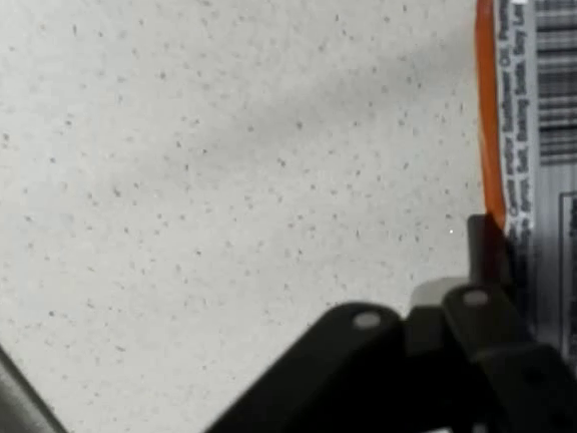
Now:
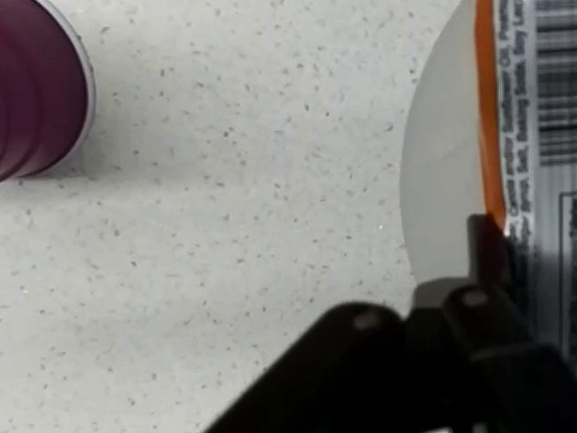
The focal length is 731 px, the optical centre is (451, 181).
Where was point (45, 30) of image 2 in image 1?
out of view
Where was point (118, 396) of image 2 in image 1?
[266, 160]
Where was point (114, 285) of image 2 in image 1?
[233, 22]
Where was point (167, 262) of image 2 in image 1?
out of view
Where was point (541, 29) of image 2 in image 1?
moved
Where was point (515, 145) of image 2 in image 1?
moved
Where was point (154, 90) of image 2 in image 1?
out of view
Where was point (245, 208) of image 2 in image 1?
out of view
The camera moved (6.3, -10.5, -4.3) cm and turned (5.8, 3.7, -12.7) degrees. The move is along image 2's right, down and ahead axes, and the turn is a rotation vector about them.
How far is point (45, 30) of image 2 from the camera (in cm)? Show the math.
Same point in image 1: out of view, so can't triangulate
Estimated depth ≈ 30.0 cm
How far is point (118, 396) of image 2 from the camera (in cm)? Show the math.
Same point in image 1: (266, 160)
Lens distortion: small
With the camera's turn undone = (266, 160) rotated by (-5.8, -3.7, 12.7) degrees = (216, 188)
Shift in y = 188 − 396 = -208 px
Pixels from centre = 188 − 181 = 7 px
Depth = (focal length × move down − pixels from centre × move ahead) / shift = (731 × (-10.5) − 7 × (-4.3)) / (-208) = (-7675.5 − (-30.1)) / (-208) = -7645.4 / (-208) = 36.8 cm
